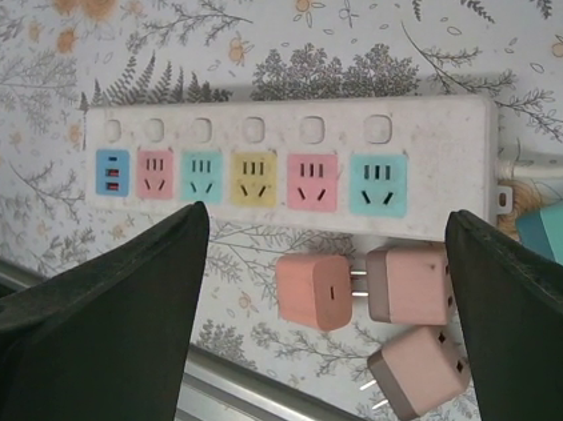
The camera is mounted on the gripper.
Left or right: in which direction does the pink plug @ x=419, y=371 need to move to be horizontally centred, with the camera kept still? Left
Looking at the frame, which way is the pink plug from the white power strip, up or down? Down
Relative to the white power strip, is the gripper on the right or the left in this photo? Left
